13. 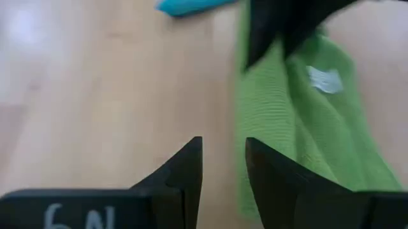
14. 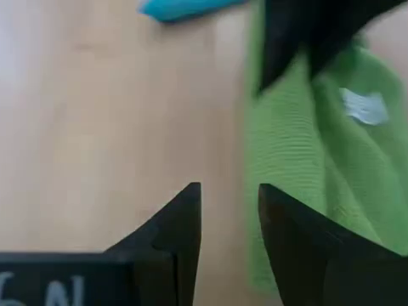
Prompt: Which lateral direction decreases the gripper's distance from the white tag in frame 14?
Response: right

